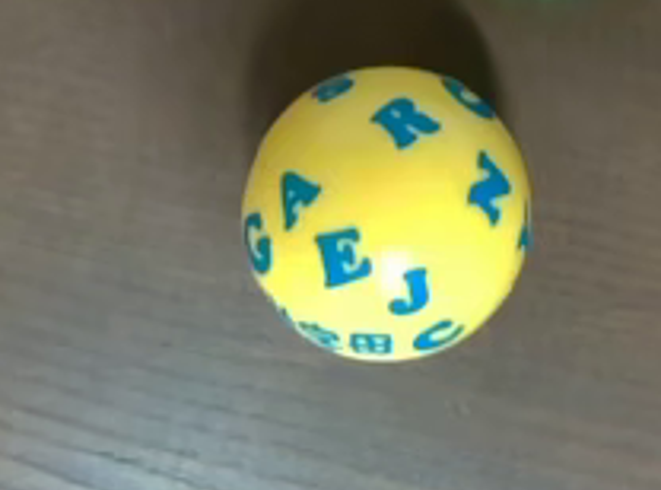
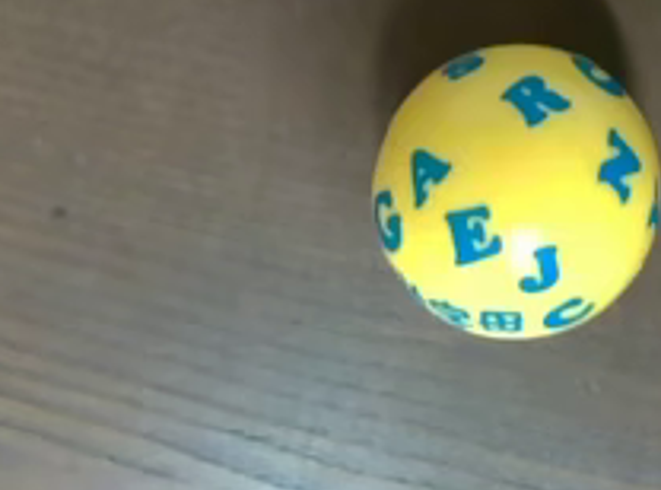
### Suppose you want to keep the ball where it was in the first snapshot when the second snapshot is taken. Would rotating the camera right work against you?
no

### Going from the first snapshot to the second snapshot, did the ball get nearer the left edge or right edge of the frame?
right edge

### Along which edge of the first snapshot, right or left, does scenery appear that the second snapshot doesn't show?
right

